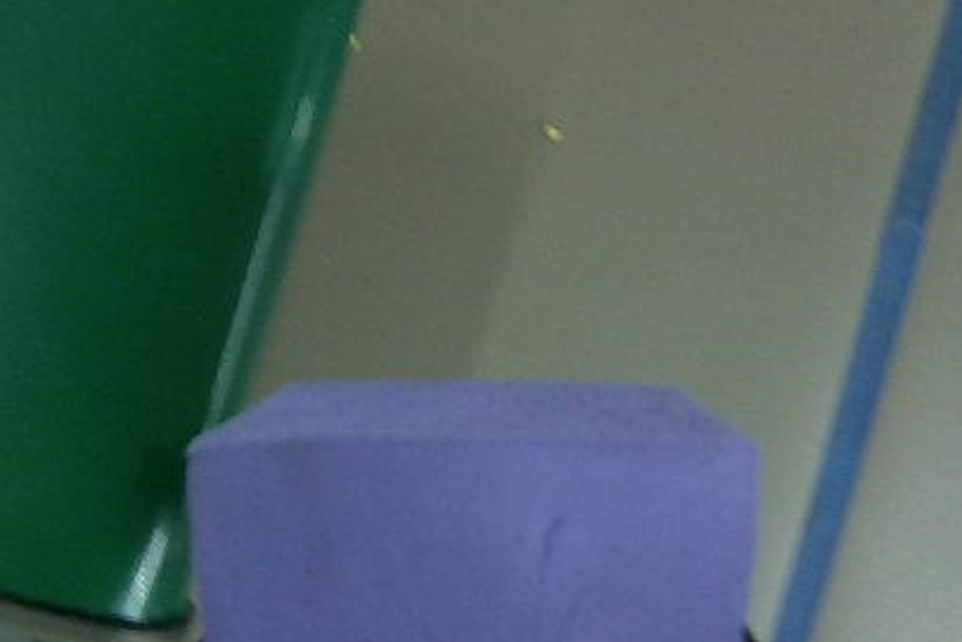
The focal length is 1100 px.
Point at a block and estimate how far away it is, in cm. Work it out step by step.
Position in the image: (477, 579)
Opposite edges: (197, 580), (749, 580)
Span in pixels = 749 - 197 = 552 px
Actual span ≈ 5.5 cm
Depth = focal length × actual span / span in pixels = 1100 × 5.5 / 552 = 11.0 cm
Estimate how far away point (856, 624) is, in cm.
27.1
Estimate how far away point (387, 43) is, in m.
0.267
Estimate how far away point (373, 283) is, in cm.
26.7
